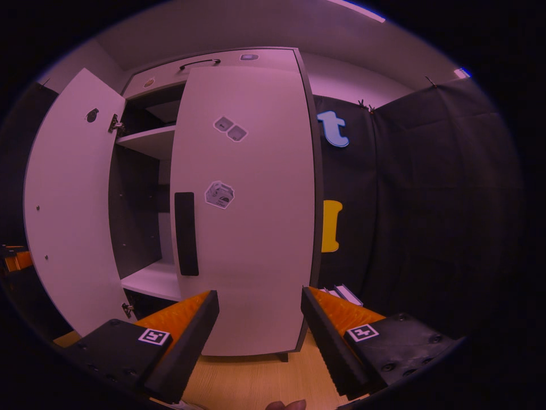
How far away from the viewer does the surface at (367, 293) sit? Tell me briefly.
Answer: About 949 millimetres.
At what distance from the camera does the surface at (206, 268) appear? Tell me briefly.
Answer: 294 millimetres from the camera.
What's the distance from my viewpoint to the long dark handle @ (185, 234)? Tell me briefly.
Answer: Approximately 261 millimetres.
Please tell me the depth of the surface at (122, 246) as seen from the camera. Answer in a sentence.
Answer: It's roughly 372 millimetres from the lens.
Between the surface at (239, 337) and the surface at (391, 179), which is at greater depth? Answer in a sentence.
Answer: I'd go with the surface at (391, 179).
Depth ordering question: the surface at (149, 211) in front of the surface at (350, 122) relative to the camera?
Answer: yes
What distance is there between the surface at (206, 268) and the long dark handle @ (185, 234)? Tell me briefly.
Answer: Roughly 89 millimetres in a straight line.
